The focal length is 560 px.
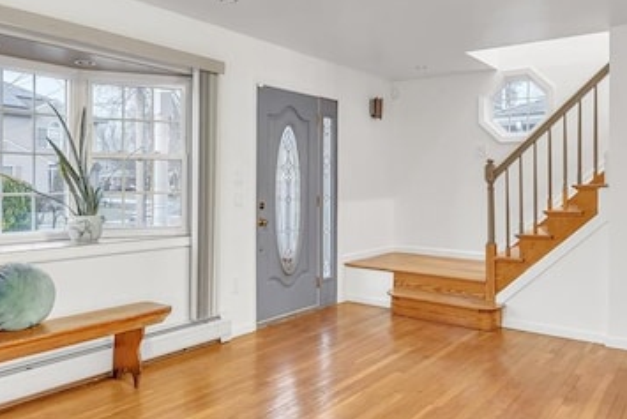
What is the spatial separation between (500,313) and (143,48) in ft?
11.7

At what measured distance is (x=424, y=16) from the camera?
398cm

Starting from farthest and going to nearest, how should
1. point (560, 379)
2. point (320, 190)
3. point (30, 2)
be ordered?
point (320, 190)
point (560, 379)
point (30, 2)

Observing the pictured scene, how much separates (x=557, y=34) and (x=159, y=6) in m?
3.05

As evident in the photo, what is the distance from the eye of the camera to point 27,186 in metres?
3.64

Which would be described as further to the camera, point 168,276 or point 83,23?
point 168,276

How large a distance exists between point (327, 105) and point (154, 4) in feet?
7.22

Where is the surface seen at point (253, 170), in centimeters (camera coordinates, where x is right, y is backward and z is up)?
(-51, -463, 33)

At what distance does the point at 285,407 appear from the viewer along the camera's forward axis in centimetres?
315

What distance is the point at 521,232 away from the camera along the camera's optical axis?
5.01 metres

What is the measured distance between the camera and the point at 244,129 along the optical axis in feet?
14.8

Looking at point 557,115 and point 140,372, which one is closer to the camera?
point 140,372

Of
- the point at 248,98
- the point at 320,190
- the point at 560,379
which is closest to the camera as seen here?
the point at 560,379

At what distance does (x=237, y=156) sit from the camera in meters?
4.47

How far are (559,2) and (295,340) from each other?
307 centimetres

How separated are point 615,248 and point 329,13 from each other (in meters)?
2.75

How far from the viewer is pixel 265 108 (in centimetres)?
475

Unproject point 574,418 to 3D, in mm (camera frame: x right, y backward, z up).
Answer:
(1401, -3089, -1116)

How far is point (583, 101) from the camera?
5.32 m

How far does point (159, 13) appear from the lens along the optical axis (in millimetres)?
3772

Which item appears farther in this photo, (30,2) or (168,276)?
(168,276)

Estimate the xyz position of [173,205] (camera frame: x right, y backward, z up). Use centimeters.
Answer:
(-108, -425, 3)

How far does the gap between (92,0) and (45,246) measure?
5.11 ft
